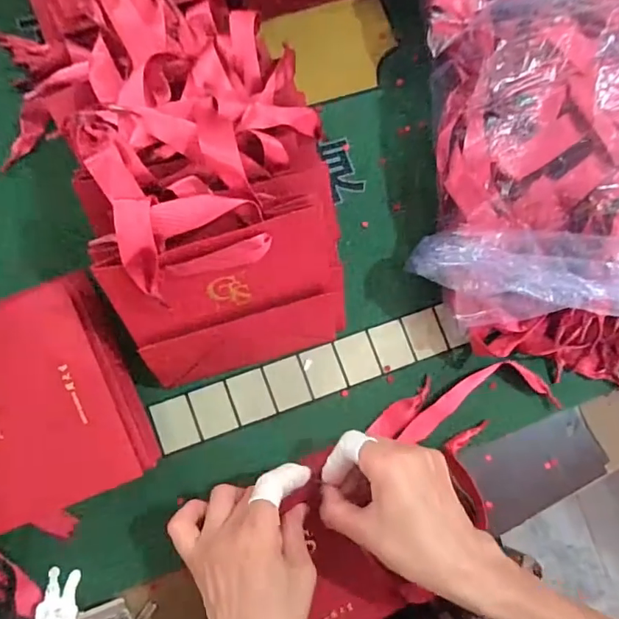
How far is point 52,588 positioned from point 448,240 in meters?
0.388

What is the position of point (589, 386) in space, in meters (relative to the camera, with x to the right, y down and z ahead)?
(0.242, 0.068, 0.417)

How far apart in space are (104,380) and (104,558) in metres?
0.144

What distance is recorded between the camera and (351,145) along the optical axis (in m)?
0.464

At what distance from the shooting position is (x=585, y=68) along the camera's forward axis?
0.345 metres

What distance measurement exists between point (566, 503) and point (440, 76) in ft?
2.615

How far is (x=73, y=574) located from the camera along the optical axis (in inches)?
14.44

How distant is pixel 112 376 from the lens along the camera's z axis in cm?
35.5

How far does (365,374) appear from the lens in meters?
0.416

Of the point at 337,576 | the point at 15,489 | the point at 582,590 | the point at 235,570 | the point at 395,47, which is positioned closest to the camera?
the point at 235,570

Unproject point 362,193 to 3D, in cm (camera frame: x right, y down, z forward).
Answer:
(4.8, -9.8, 45.3)

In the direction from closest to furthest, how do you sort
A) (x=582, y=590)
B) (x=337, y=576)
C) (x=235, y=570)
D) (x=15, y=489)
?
1. (x=235, y=570)
2. (x=15, y=489)
3. (x=337, y=576)
4. (x=582, y=590)

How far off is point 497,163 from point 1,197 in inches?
15.08

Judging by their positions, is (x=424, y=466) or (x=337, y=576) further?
(x=337, y=576)

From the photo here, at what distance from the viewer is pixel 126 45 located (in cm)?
34.6

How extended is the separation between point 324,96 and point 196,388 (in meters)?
0.279

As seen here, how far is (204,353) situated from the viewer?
380 mm

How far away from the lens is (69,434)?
0.344 metres

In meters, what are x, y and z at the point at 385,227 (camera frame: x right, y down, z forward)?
(0.067, -0.068, 0.444)

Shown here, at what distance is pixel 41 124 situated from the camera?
42.7 cm

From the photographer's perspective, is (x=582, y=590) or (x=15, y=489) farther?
(x=582, y=590)

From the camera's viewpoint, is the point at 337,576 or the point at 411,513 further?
the point at 337,576

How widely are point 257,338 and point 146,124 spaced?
163 mm
